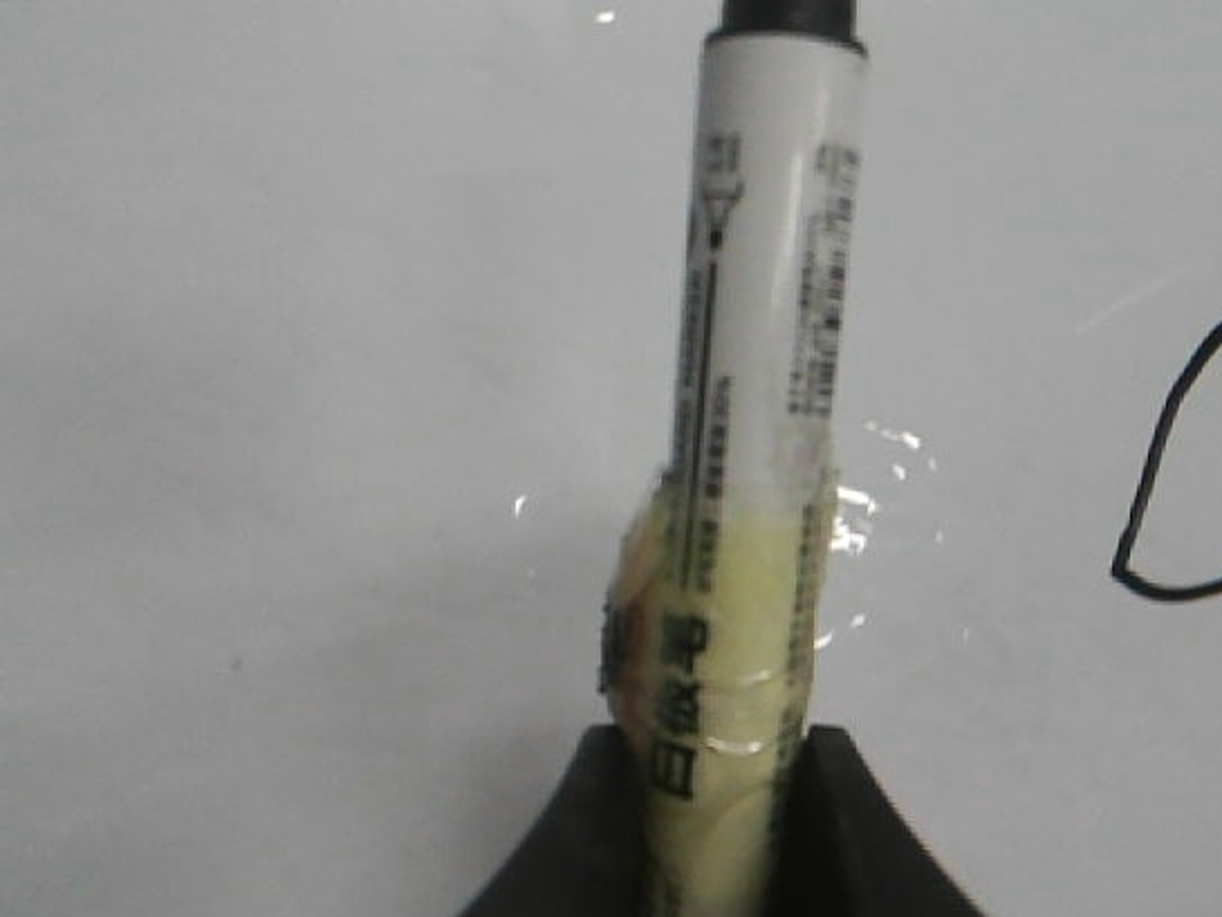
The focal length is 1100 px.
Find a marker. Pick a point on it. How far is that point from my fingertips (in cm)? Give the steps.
Where the fingertips would meet: pixel (714, 807), depth ≈ 11.6 cm
Marker: pixel (714, 588), depth ≈ 10.9 cm
Forward = object depth - fingertip depth = 10.9 - 11.6 = -0.7 cm
Right of the fingertips ≈ 0.0 cm
Down from the fingertips ≈ -2.4 cm
Straight-line distance = sqrt(forward^2 + right^2 + down^2) = sqrt((-0.7)^2 + 0.0^2 + (-2.4)^2) = 2.5 cm
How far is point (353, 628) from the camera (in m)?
0.187
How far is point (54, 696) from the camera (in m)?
0.180
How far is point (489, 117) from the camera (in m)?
0.189
